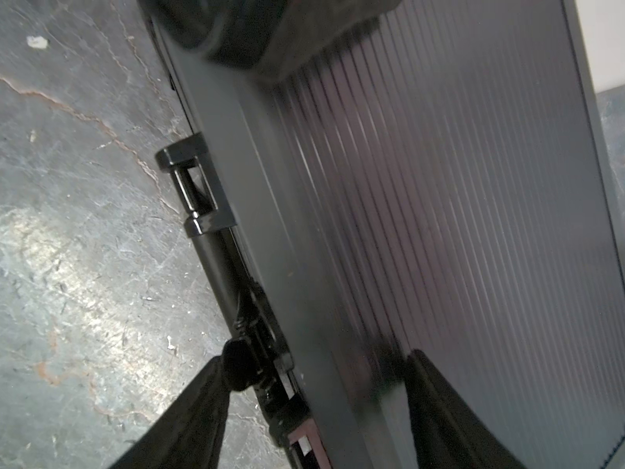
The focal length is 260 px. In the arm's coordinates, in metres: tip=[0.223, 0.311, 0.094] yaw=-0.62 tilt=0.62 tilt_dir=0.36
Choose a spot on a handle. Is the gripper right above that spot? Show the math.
Handle: at (204, 228)
Spot straight below the gripper: (315, 377)
Error right in the picture ≈ -0.038 m
Error up in the picture ≈ 0.050 m
Picture right, in the arm's axes = (cos(yaw), sin(yaw)) = (cos(-0.62), sin(-0.62)) = (0.814, -0.581)
Picture up, in the arm's axes = (-sin(yaw), cos(yaw)) = (0.581, 0.814)
Move = error right · picture right + error up · picture up = -0.038 · (0.814, -0.581) + 0.050 · (0.581, 0.814) = (-0.002, 0.063) m
Target = tip + move = (0.223, 0.311) + (-0.002, 0.063) = (0.221, 0.374) m
Length of the move = √((-0.002)² + 0.063²) = 0.063 m
Lined up (within 0.02 m)? 0.063 ≥ 0.02, so no
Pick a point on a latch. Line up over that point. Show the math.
Latch: at (261, 352)
Spot straight below the gripper: (315, 377)
Error right in the picture ≈ -0.018 m
Error up in the picture ≈ 0.008 m
Picture right, in the arm's axes = (cos(yaw), sin(yaw)) = (cos(-0.62), sin(-0.62)) = (0.814, -0.581)
Picture up, in the arm's axes = (-sin(yaw), cos(yaw)) = (0.581, 0.814)
Move = error right · picture right + error up · picture up = -0.018 · (0.814, -0.581) + 0.008 · (0.581, 0.814) = (-0.010, 0.017) m
Target = tip + move = (0.223, 0.311) + (-0.010, 0.017) = (0.213, 0.328) m
Length of the move = √((-0.010)² + 0.017²) = 0.01972 m
Lined up before the move (within 0.02 m)? 0.01972 < 0.02, so yes
